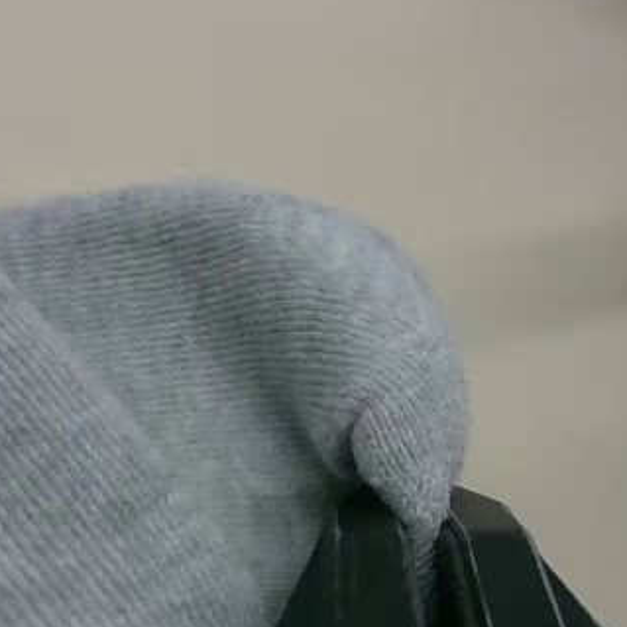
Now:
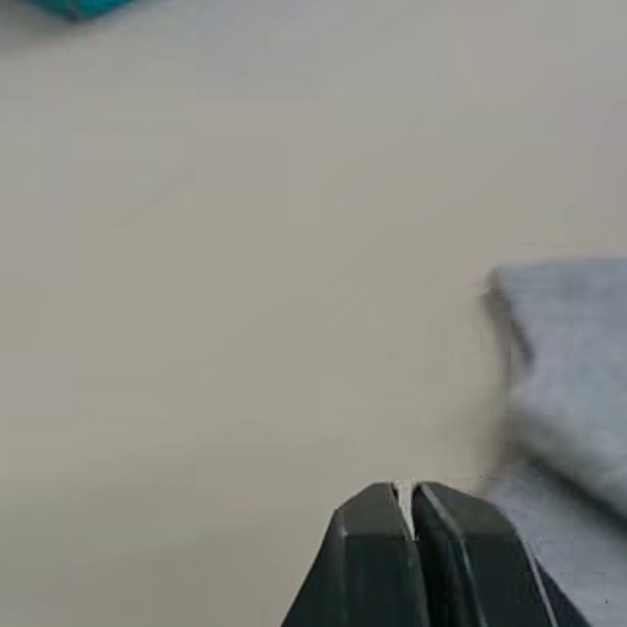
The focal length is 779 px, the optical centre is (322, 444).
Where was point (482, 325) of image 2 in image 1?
out of view
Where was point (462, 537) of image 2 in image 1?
on the gripper
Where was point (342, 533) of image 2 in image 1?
on the gripper
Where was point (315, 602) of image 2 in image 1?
on the gripper
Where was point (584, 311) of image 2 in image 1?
out of view
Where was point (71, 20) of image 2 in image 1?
out of view
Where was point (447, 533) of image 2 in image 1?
on the gripper
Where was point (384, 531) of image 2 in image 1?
on the gripper
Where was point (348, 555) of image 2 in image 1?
on the gripper
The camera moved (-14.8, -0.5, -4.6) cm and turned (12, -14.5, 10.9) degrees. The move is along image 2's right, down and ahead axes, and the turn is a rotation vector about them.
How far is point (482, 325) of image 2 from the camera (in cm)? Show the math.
Same point in image 1: out of view, so can't triangulate
Estimated depth ≈ 18.8 cm
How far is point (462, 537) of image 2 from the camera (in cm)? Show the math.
Same point in image 1: it moves with the camera, so can't triangulate
Estimated depth ≈ 7.5 cm
